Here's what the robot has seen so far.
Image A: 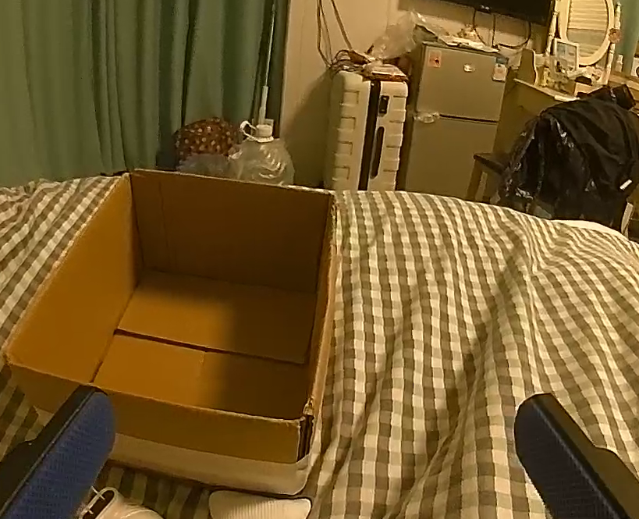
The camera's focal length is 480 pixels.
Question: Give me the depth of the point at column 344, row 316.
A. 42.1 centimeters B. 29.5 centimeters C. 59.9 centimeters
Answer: A

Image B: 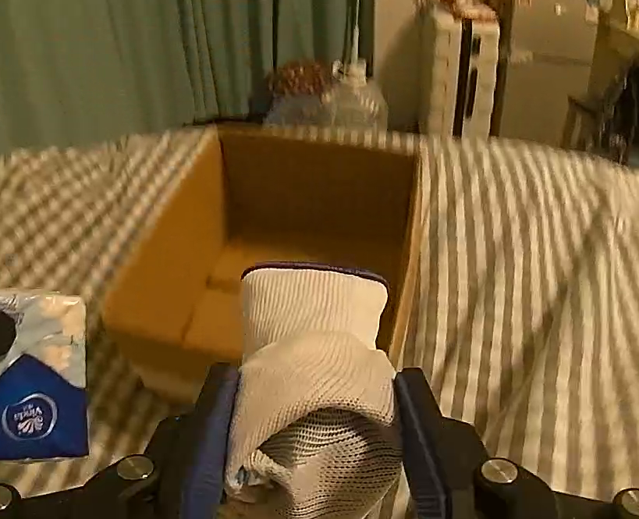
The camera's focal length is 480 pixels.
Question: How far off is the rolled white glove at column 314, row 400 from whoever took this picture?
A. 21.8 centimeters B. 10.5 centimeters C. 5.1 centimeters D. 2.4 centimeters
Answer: B

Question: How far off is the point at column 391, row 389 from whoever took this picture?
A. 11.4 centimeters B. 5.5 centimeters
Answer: A

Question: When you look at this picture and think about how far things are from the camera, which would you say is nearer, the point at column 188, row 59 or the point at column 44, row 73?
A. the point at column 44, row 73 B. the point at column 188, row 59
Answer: A

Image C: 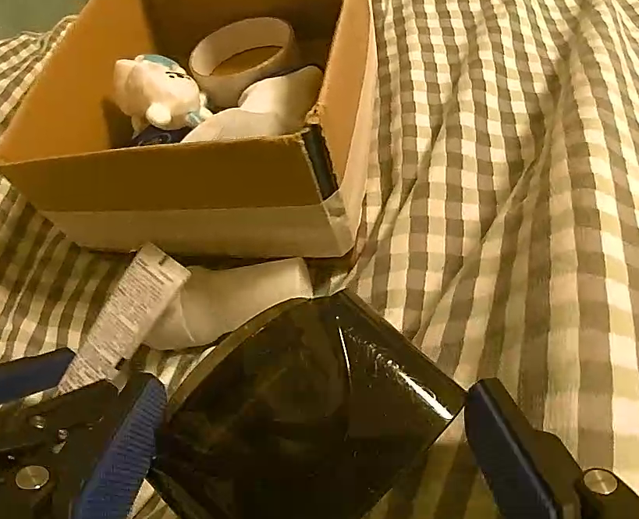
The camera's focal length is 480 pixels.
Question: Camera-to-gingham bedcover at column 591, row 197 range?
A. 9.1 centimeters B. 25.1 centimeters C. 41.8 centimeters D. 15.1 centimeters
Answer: D

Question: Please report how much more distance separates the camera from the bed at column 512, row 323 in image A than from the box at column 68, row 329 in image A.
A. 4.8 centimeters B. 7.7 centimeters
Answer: A

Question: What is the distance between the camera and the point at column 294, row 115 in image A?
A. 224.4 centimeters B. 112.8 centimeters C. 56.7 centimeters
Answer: A

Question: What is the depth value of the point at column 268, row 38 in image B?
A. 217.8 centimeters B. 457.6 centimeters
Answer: A

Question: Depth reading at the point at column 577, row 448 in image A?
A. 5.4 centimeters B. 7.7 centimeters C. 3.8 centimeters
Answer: B

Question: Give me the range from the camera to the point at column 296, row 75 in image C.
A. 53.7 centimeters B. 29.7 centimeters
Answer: B

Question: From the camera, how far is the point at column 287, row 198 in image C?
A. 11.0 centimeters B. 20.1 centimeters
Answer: B

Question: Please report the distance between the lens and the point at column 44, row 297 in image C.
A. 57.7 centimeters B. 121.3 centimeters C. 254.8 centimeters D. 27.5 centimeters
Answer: D

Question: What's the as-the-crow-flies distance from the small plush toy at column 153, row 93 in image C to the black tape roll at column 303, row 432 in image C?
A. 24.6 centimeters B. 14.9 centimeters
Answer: A

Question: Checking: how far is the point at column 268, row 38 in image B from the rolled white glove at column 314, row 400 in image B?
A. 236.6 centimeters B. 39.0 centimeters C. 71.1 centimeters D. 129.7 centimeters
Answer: A

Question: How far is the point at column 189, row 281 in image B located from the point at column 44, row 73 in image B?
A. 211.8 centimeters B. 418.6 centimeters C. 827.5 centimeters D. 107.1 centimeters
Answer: D

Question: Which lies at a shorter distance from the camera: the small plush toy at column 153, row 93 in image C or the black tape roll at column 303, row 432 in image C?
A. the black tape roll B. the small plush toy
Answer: A

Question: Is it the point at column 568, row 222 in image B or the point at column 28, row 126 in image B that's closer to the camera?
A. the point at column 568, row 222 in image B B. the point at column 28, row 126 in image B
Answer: A

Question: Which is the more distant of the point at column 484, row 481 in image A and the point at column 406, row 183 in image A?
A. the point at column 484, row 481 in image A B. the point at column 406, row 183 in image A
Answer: B

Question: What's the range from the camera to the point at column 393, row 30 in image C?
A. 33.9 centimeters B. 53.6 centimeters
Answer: A

